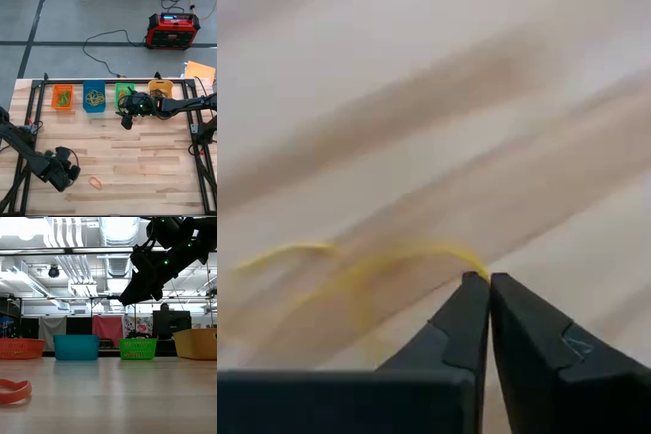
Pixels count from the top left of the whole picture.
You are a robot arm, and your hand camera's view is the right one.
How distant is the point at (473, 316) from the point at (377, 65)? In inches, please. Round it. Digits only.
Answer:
5
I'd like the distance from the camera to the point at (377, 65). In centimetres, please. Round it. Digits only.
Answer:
16
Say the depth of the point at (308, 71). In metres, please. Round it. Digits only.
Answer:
0.16
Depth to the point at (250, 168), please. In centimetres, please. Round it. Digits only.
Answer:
16
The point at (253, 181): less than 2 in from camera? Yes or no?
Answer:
no
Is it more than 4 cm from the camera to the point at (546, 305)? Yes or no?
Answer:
yes
